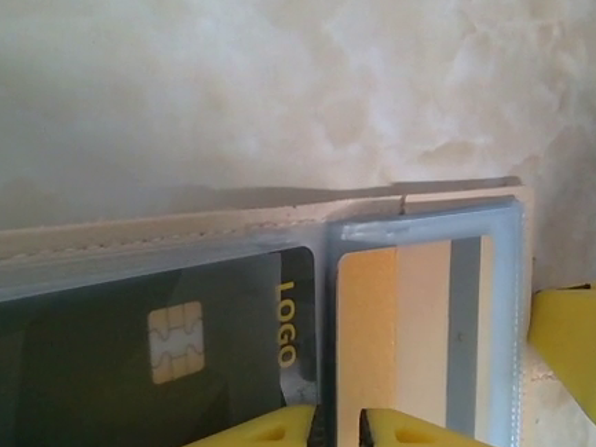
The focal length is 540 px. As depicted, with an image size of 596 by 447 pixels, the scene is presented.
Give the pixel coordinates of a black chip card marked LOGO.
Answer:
[113,356]

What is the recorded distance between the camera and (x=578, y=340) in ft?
0.461

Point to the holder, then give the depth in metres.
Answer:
[113, 231], 0.083 metres

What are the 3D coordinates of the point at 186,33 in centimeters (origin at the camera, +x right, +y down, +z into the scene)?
(-1.8, -3.0, 8.9)

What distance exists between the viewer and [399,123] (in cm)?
12.2

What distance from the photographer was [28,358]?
0.072 metres

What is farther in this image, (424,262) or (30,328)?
(424,262)

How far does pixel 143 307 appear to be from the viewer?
0.082 metres

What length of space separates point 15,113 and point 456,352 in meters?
0.105

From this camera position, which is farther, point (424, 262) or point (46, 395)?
point (424, 262)

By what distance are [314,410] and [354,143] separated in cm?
5.5

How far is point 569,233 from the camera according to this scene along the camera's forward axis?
180mm

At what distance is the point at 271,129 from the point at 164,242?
0.029m

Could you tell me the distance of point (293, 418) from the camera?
0.271 feet

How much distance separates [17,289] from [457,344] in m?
0.097

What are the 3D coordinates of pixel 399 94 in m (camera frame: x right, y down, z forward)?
(0.023, -0.029, 0.121)

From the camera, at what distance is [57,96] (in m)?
0.077

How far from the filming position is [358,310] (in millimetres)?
108
